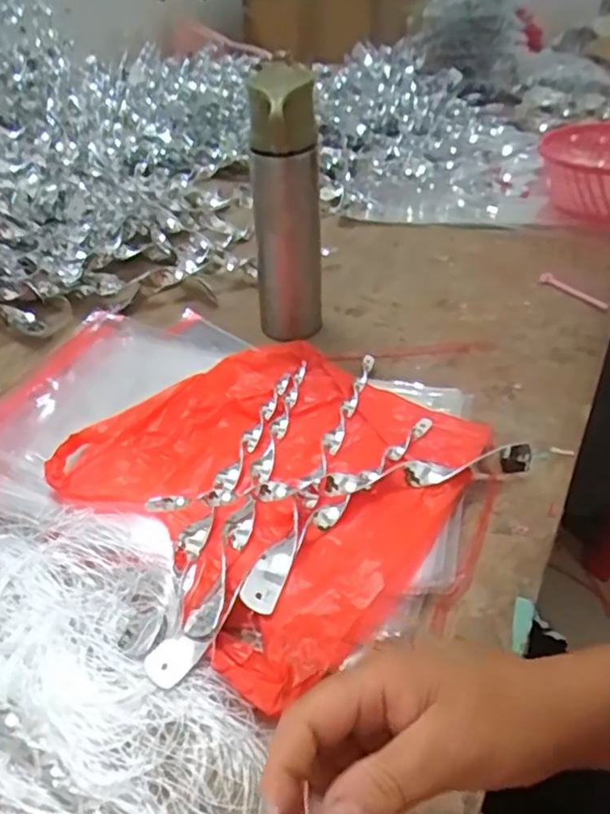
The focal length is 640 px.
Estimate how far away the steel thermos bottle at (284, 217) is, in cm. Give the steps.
Edge pixels: (280, 61), (289, 340)
Actual span ~ 26.3 cm
Span in the image = sqrt((289 - 280)**2 + (340 - 61)**2) = 279 px
Distance from the camera = focal length * actual span / span in the image = 640 * 26.3 / 279 = 60.3 cm
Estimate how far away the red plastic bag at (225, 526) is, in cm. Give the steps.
Edge pixels: (216, 671), (488, 426)
Actual span ~ 29.2 cm
Span in the image = sqrt((488 - 216)**2 + (671 - 426)**2) = 366 px
Distance from the camera = focal length * actual span / span in the image = 640 * 29.2 / 366 = 51.1 cm
